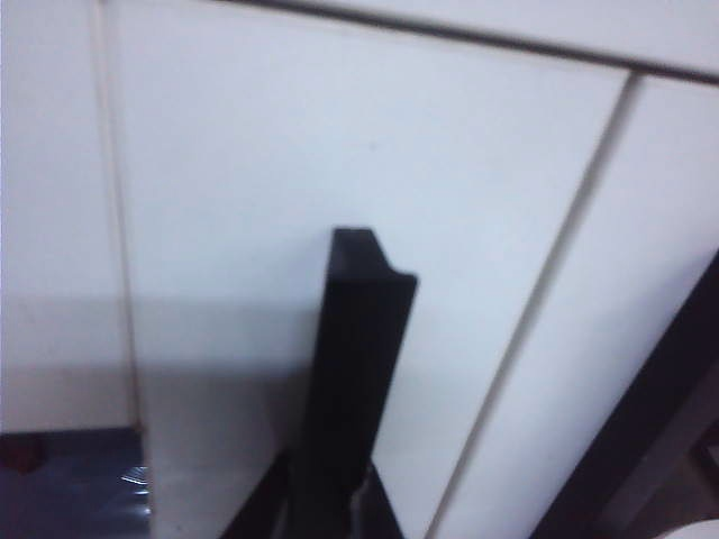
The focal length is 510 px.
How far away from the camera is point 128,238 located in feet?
0.237

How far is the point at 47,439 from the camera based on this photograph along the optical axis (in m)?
0.096

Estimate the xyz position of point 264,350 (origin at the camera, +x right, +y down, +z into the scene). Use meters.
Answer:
(-0.018, 0.014, 0.086)

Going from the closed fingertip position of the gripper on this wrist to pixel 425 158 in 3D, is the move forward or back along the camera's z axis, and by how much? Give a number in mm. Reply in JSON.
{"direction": "back", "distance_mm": 22}

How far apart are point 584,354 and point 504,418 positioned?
2.2cm

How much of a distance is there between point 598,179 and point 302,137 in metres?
0.047

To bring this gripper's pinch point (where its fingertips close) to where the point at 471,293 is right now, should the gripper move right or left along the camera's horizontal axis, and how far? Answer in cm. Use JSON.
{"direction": "right", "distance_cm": 2.7}

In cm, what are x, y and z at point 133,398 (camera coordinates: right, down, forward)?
(-4.1, 2.2, 8.8)

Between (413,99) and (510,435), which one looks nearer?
(413,99)

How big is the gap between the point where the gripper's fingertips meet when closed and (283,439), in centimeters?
0.9

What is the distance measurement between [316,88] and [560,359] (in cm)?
7.0

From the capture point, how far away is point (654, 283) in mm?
93

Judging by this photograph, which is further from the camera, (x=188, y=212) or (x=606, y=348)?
(x=606, y=348)

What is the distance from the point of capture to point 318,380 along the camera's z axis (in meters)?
0.073

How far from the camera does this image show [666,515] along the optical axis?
0.141m

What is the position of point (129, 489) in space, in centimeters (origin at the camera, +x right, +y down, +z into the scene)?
(-4.8, 4.4, 10.2)

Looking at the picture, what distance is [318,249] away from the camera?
0.078 m

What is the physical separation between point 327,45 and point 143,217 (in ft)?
0.112

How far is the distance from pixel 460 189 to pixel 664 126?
0.032 metres

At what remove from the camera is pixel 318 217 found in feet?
0.246

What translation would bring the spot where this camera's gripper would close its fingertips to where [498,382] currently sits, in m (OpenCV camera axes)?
(0.035, -0.016, 0.008)

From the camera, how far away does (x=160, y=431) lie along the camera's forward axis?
93mm

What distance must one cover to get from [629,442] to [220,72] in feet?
0.344

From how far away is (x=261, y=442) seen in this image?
9.7cm
